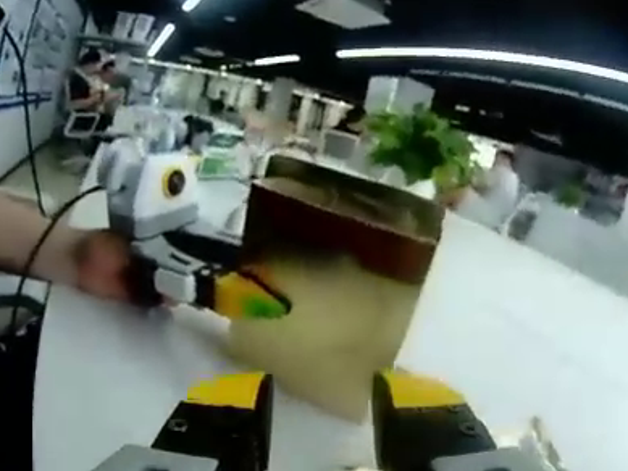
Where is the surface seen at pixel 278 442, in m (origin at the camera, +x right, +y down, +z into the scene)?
(-0.024, 0.141, 0.202)

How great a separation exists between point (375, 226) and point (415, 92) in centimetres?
590.9

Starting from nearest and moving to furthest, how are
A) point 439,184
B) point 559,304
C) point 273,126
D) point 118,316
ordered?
point 118,316, point 559,304, point 439,184, point 273,126

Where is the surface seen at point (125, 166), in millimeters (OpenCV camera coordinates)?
(-156, -55, 248)

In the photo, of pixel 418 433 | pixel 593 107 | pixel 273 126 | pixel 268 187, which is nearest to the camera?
pixel 418 433

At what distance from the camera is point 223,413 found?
0.271 feet

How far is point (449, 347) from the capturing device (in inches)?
14.25

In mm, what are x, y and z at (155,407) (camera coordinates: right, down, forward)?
(-110, 121, 199)

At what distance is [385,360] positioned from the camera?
21.1cm

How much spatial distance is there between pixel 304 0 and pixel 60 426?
4.555 metres

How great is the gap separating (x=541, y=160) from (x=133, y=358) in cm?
567.3

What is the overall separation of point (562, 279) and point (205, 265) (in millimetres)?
899

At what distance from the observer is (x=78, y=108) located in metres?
2.752

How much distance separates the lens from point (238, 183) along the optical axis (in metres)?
0.865

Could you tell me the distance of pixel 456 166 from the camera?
880 millimetres

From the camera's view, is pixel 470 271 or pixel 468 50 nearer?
pixel 470 271

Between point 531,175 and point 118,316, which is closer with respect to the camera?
point 118,316

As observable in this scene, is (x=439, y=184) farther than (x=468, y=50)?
No

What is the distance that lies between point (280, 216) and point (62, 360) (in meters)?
0.206

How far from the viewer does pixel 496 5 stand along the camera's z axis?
259.7 centimetres

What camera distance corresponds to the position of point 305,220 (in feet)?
0.698

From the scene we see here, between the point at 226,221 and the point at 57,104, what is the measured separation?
18.017 feet

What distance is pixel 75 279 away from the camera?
274mm
